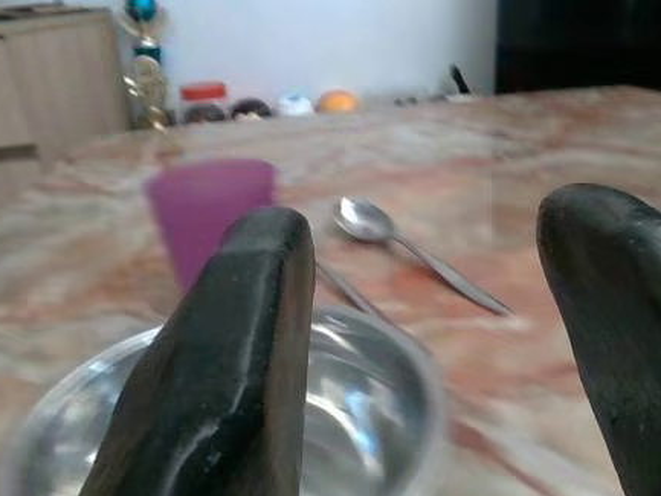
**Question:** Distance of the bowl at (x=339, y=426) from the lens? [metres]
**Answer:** 0.241 metres

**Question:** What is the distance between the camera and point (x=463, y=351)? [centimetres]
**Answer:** 30.9 centimetres

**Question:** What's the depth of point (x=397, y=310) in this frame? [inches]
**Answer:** 13.9 inches

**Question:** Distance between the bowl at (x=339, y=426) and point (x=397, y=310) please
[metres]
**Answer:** 0.123 metres

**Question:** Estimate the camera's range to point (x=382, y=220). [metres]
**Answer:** 0.455 metres

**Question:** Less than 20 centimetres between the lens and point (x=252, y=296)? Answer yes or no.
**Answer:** Yes

